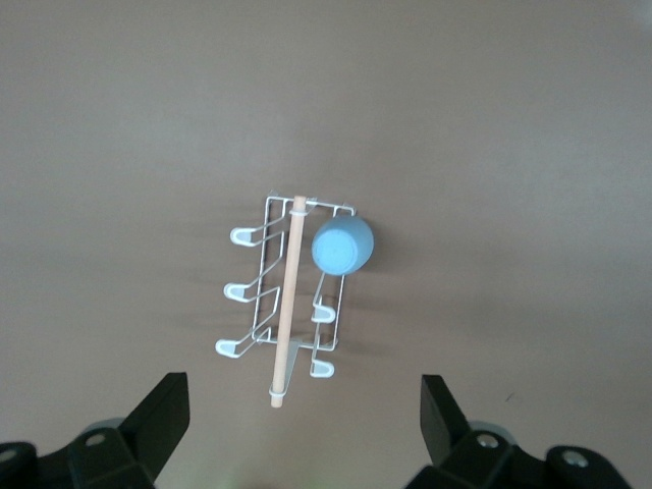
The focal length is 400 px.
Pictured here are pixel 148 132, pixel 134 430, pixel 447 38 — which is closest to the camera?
pixel 134 430

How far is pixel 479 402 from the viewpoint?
0.643 metres

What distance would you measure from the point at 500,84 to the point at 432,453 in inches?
22.34

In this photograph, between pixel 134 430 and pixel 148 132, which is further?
pixel 148 132

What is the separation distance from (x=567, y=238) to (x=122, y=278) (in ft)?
2.295

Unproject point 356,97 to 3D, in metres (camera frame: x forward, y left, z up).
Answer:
(0.574, -0.039, 0.221)

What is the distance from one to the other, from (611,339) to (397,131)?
0.469 metres

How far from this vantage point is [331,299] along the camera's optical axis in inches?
24.58

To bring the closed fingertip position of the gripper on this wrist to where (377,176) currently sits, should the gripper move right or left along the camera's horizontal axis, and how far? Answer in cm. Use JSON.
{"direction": "right", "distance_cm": 8.2}

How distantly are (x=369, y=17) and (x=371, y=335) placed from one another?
473 mm

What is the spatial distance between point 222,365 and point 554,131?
627 mm

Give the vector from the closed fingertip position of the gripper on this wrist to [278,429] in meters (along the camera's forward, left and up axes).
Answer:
(0.502, 0.075, -0.244)

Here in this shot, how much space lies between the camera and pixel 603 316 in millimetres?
611

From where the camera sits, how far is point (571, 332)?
61.8 cm

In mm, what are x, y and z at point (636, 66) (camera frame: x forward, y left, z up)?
(552, -432, 256)

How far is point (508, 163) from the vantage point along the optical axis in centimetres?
58.0

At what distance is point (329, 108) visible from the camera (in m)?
0.579

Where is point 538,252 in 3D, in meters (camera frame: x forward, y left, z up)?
(0.599, -0.319, -0.005)

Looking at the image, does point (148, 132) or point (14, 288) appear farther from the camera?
point (14, 288)

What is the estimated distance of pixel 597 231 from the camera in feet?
1.939

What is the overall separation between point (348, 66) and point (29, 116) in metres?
0.492

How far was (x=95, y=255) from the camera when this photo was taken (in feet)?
2.066

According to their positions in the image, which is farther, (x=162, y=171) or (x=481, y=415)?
(x=481, y=415)

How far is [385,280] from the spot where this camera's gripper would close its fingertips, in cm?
46.3

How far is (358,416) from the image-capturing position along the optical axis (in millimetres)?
656

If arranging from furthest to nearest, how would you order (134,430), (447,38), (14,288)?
(14,288) → (447,38) → (134,430)

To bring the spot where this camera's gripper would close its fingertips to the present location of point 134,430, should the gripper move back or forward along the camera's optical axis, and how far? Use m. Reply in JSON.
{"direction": "back", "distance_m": 0.050}
